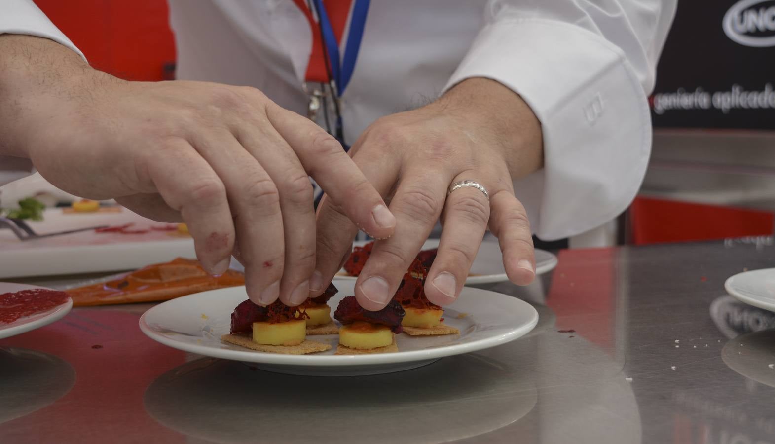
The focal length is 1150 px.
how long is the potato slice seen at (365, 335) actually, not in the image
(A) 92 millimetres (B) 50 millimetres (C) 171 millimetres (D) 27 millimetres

(D) 27 millimetres

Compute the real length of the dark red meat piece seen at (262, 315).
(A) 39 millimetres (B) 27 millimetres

(A) 39 millimetres

